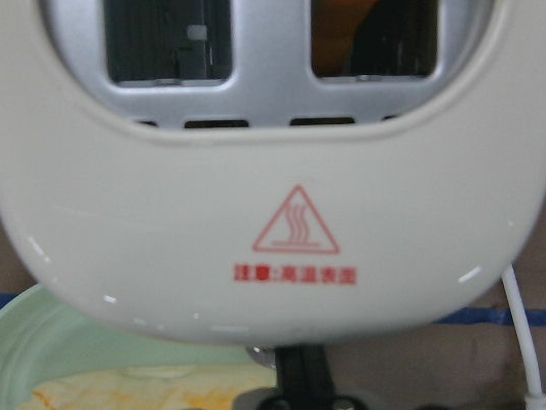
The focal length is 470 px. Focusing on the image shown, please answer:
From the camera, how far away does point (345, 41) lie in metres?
0.114

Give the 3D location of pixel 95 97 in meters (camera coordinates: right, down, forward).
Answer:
(-0.037, -0.022, 0.097)

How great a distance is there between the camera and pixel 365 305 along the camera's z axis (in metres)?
0.102

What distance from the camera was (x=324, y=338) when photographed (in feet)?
0.349

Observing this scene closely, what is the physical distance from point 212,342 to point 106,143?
0.162 feet

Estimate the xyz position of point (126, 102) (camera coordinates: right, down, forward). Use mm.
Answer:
(-30, -21, 98)

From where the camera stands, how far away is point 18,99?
0.094 metres

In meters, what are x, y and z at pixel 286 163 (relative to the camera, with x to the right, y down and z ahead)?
(0.003, -0.008, 0.097)

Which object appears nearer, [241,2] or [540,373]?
[241,2]

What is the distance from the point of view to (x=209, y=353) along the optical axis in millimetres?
261

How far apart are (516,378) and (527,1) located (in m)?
0.247

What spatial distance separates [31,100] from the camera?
0.308ft

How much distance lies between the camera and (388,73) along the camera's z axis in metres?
0.111

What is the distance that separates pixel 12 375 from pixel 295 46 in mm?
253

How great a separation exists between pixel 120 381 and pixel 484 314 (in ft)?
0.655

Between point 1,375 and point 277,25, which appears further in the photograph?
point 1,375

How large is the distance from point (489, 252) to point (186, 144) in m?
0.068

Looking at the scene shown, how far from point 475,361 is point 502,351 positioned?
1.6 centimetres

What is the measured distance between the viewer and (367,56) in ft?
0.383

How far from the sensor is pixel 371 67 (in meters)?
0.117

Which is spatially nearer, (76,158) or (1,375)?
(76,158)
